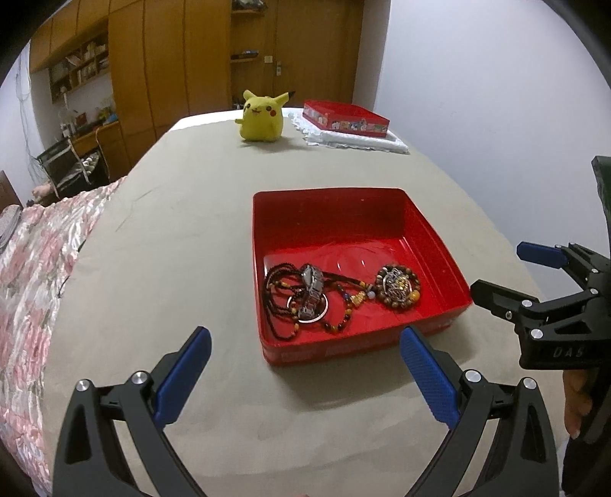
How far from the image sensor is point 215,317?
265mm

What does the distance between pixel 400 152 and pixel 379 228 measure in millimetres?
457

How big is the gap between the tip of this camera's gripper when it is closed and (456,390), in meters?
0.089

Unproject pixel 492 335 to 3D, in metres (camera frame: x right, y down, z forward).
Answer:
(0.286, 0.116, 0.261)

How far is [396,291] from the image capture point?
0.965ft

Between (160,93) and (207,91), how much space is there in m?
0.439

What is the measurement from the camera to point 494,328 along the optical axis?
0.270 meters

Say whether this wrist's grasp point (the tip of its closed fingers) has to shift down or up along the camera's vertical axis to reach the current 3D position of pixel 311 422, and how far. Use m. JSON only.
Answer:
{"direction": "down", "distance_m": 0.128}

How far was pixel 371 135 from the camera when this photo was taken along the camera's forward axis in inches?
27.01

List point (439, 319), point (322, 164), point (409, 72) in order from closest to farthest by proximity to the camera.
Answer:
point (439, 319) < point (322, 164) < point (409, 72)

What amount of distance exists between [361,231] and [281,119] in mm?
445

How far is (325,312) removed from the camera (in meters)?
0.270

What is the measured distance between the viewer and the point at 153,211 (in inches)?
15.26

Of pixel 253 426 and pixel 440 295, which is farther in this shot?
pixel 440 295

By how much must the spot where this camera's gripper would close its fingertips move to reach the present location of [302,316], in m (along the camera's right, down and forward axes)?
(-0.004, 0.030, 0.137)

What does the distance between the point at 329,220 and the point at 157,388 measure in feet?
1.137

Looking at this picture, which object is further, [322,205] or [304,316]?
[322,205]

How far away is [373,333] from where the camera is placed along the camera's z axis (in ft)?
0.670

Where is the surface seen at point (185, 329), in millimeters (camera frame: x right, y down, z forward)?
(-146, 84, 249)

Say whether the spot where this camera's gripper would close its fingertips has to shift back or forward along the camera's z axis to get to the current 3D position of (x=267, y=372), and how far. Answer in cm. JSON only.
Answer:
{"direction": "forward", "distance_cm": 9.8}

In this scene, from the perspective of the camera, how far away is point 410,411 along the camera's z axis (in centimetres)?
20.1

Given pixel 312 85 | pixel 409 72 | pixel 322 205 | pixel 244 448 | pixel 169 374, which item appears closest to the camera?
pixel 169 374

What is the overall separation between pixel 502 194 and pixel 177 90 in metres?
2.389

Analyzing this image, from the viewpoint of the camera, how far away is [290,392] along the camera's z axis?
0.709ft

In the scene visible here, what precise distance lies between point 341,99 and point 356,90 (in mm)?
207

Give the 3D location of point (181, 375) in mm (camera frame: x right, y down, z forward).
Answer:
(-49, 45, 75)
